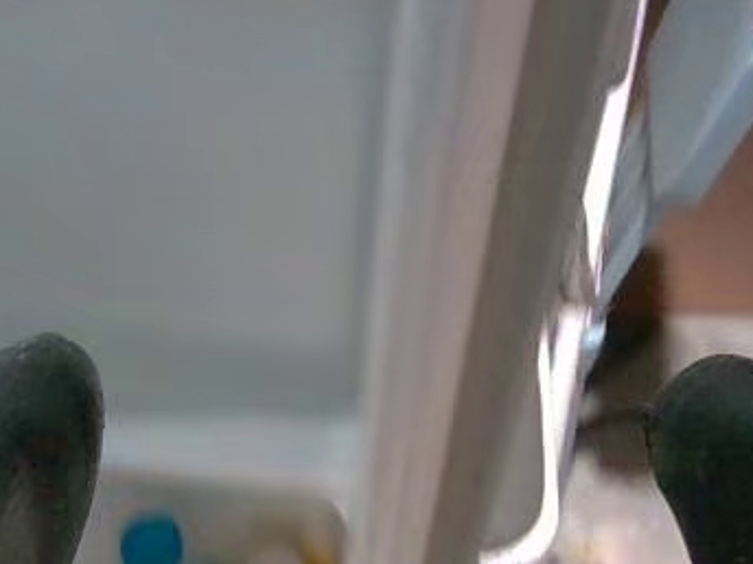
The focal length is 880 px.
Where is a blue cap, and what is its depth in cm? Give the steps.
Position in the image: (149, 549)
Edge pixels: (120, 551), (181, 540)
Span in pixels = sqrt((181 - 120)^2 + (551 - 540)^2) = 62 px
Actual span ≈ 3.0 cm
Depth = focal length * actual span / span in pixels = 880 * 3.0 / 62 = 42.6 cm
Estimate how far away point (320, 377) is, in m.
0.31
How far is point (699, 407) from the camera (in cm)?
9.3
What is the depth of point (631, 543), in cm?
101.8
